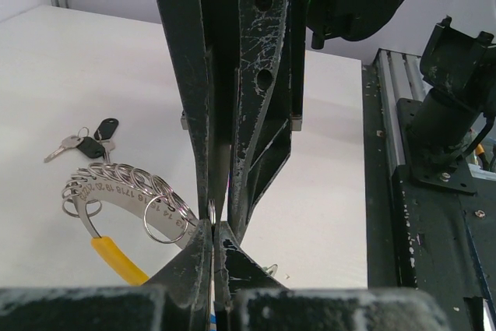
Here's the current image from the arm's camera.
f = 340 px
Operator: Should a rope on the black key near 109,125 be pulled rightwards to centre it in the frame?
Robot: yes
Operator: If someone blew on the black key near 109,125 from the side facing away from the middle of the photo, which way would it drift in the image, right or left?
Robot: right
